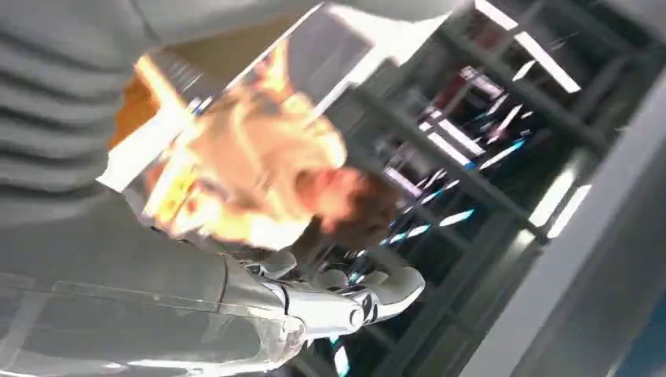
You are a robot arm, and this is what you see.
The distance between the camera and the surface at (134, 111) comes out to 0.389m.
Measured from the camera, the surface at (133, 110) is 0.388m away.
